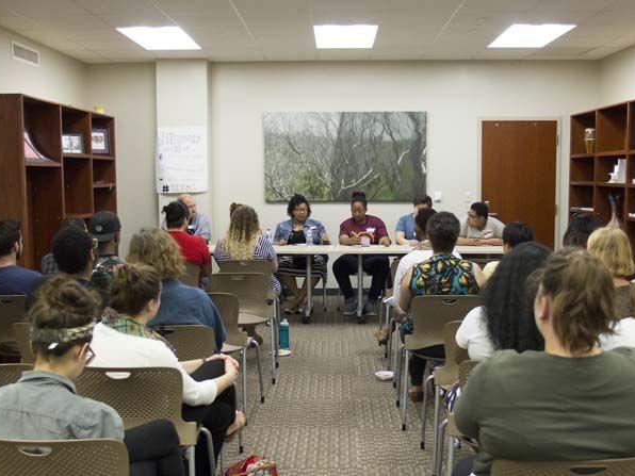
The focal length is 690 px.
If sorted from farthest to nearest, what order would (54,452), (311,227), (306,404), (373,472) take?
1. (311,227)
2. (306,404)
3. (373,472)
4. (54,452)

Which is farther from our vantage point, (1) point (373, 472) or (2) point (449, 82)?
(2) point (449, 82)

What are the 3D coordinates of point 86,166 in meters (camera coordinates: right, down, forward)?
(-2.35, -0.73, 7.11)

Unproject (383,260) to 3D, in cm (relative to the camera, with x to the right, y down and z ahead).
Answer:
(65, 22, 690)

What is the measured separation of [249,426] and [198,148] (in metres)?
4.74

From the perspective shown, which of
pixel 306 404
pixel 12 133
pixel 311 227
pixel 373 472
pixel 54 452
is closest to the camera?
pixel 54 452

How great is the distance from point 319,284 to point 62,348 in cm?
658

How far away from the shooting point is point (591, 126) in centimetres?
750

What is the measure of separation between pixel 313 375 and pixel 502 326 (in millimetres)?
2756

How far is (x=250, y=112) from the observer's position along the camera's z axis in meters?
8.25

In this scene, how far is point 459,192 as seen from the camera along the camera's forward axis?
8.24 m

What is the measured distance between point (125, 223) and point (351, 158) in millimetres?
2828

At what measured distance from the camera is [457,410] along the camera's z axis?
1693 mm

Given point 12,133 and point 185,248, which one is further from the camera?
point 12,133

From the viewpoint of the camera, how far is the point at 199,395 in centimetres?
240

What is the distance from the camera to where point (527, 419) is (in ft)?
5.17

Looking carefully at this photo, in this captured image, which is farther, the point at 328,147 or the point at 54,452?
the point at 328,147

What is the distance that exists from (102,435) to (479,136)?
7.12m

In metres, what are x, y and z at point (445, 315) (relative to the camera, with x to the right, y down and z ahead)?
(0.66, 0.40, 3.57)

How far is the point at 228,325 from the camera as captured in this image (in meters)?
3.97

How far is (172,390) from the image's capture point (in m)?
2.25

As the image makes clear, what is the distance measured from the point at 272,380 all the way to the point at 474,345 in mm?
2413

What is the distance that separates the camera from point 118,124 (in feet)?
27.2
